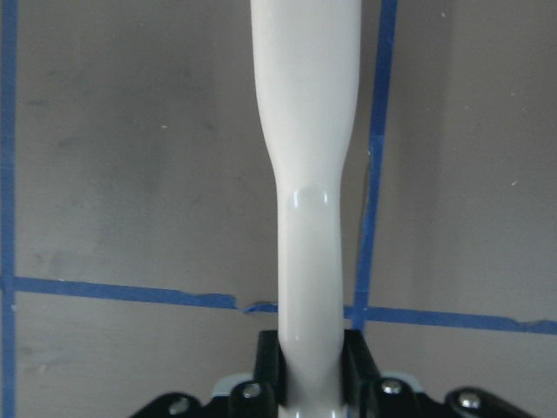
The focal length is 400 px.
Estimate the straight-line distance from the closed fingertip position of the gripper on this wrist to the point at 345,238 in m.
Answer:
0.114

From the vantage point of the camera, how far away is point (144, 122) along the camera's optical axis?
0.256 m

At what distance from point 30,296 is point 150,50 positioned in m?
0.181

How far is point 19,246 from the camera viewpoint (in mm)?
266

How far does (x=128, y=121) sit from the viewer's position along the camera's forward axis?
0.256 meters

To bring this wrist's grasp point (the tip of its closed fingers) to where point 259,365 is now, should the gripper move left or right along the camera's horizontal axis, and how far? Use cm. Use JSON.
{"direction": "left", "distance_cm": 1.9}

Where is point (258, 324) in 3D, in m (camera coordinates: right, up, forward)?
(-0.014, -0.076, 0.271)

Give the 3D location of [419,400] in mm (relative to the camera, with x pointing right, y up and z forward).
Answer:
(38, -52, 110)

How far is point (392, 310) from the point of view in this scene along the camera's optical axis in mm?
269

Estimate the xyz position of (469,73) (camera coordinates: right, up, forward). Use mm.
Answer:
(118, 85, 250)

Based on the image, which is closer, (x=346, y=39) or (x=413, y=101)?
(x=346, y=39)

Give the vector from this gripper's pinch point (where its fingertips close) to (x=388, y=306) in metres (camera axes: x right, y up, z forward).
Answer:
(0.060, -0.006, 0.108)

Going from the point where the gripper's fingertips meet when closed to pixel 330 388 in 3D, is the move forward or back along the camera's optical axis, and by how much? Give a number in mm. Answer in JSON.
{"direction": "back", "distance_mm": 18}

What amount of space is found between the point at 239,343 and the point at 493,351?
0.171 meters

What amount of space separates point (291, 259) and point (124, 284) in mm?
165

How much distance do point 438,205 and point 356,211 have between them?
5.3 cm

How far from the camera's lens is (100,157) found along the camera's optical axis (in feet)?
0.848

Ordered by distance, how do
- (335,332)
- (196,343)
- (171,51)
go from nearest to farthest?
(335,332) → (171,51) → (196,343)

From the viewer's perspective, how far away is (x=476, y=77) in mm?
250

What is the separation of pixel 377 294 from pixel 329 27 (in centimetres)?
17.8

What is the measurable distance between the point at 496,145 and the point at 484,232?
2.21 inches

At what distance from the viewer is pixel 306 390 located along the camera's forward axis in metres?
0.140

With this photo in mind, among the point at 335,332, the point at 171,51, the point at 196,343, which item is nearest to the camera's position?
the point at 335,332

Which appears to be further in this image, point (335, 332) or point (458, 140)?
point (458, 140)

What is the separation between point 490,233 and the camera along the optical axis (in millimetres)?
263

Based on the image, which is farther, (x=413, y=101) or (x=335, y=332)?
(x=413, y=101)

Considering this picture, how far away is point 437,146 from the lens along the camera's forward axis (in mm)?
256
